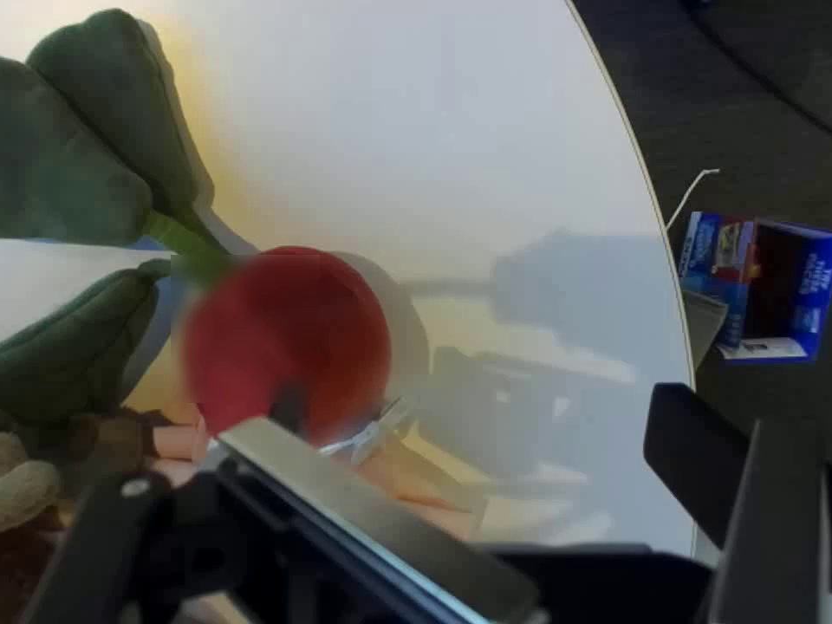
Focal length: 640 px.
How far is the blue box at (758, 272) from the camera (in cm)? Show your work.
Real size ≈ 26.2 cm
Opposite edges: (743, 360), (768, 220)
Size in the image = √((768 - 743)² + (360 - 220)²) = 142 px
Depth = focal length · real size / size in the image = 640 · 26.2 / 142 = 118.1 cm
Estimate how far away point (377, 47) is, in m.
0.248
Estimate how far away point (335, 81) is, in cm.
25.1
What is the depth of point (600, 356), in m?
0.280
